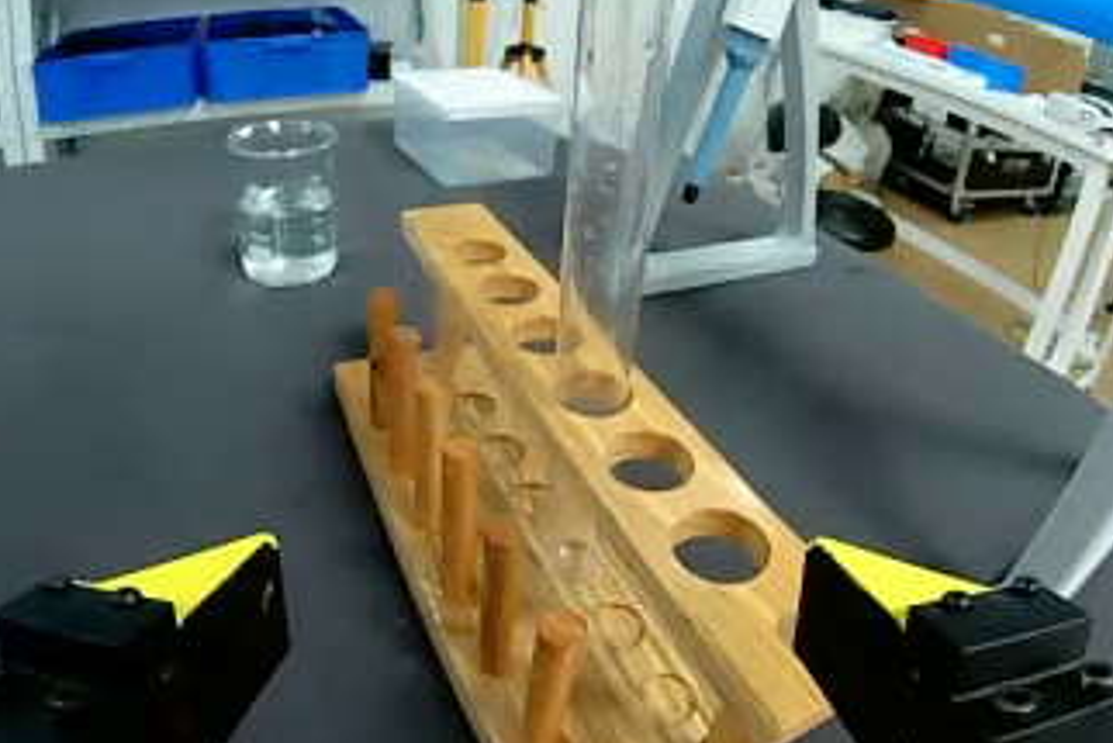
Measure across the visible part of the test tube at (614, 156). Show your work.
Actual size ≈ 1.9 cm
Edge pixels: (572, 154), (658, 160)
Size in the image = √((658 - 572)² + (160 - 154)²) = 86 px
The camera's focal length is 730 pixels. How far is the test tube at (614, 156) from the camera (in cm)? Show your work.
Distance = focal length · actual size / size in the image = 730 · 1.9 / 86 = 16.1 cm
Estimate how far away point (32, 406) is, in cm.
28.3
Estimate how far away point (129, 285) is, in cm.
39.1
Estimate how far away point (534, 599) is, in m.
0.209
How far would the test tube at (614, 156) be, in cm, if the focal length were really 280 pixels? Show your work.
Distance = focal length · actual size / size in the image = 280 · 1.9 / 86 = 6.2 cm
